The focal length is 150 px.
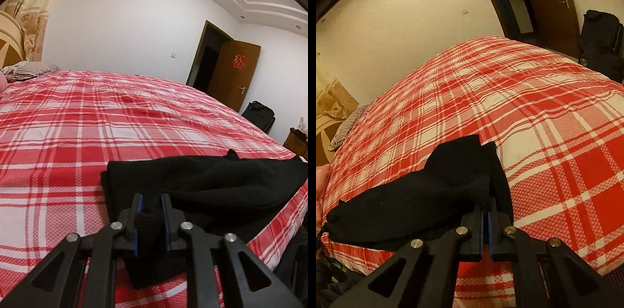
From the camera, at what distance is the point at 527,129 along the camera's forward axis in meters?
0.166

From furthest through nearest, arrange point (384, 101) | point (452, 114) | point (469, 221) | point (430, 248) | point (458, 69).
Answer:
point (384, 101), point (458, 69), point (452, 114), point (469, 221), point (430, 248)

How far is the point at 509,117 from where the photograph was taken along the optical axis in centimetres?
21.1

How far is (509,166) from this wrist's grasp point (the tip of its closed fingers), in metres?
0.047

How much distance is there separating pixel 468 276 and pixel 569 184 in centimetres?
11.6

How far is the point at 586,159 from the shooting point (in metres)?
0.099

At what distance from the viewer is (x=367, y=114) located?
3.296ft

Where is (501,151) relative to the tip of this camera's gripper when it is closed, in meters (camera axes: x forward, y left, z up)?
(0.045, -0.025, 0.047)

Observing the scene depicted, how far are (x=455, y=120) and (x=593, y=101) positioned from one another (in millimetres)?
267

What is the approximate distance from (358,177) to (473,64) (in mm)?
652

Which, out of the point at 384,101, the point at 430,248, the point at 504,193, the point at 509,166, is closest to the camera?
the point at 430,248

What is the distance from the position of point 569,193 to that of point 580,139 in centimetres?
6.1

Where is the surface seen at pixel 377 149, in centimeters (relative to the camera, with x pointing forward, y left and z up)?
(46.0, 33.9, 2.2)

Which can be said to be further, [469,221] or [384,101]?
[384,101]

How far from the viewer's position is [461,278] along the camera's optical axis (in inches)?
3.65

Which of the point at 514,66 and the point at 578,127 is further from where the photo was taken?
the point at 514,66

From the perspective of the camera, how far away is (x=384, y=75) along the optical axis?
1803mm

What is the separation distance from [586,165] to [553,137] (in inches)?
1.91

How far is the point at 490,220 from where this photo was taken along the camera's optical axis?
0.089 m

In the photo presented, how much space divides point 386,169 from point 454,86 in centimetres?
33.6

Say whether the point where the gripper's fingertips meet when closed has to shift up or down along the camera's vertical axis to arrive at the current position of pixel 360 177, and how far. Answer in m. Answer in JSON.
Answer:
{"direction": "down", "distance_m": 0.034}

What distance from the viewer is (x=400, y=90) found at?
33.54 inches

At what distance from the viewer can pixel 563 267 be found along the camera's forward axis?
40 mm

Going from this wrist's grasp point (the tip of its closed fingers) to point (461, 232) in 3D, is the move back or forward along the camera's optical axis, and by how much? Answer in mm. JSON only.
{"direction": "back", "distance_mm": 50}

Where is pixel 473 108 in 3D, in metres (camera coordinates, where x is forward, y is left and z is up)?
(0.308, -0.007, 0.099)

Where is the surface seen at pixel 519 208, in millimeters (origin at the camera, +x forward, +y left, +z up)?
(109, -40, -44)

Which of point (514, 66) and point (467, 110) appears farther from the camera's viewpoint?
point (514, 66)
